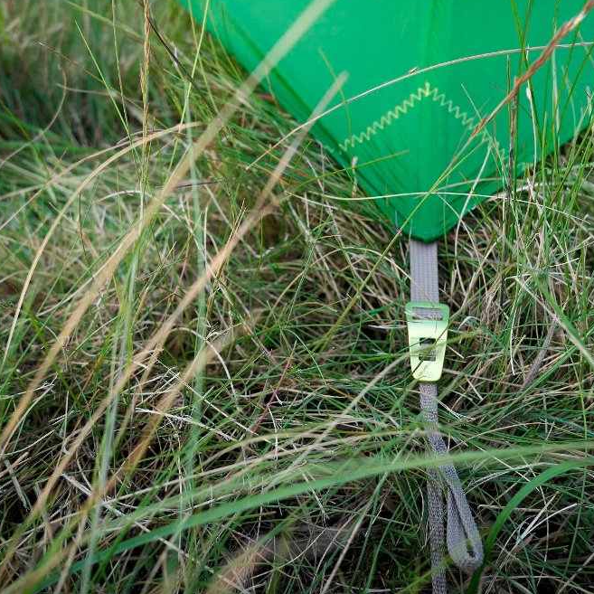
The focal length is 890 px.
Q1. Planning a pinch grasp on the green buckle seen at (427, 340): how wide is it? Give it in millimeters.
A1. 21 millimeters.

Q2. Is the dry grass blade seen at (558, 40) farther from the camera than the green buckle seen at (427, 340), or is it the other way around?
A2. The green buckle.

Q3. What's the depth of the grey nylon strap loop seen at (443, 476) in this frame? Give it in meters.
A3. 0.442 meters.

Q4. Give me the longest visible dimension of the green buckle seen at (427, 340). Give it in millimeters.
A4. 43 millimeters.

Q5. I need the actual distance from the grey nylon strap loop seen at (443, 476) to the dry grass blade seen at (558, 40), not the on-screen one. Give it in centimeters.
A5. 21.5 centimeters.

